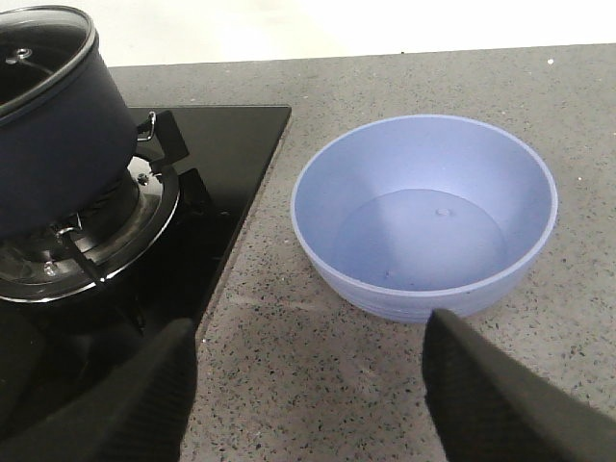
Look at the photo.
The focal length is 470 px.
Q: Does the worktop at 385,386 appear closer to the camera than the light-blue bowl at 423,217 in this picture? Yes or no?
A: Yes
Q: Does pixel 150,156 appear closer to the camera than pixel 85,81 in this picture? Yes or no?
A: No
Q: Does pixel 241,414 appear closer to the camera than pixel 188,270 in this picture? Yes or no?
A: Yes
Q: Does pixel 33,412 appear closer to the camera than pixel 174,183 in this picture? Yes or no?
A: Yes
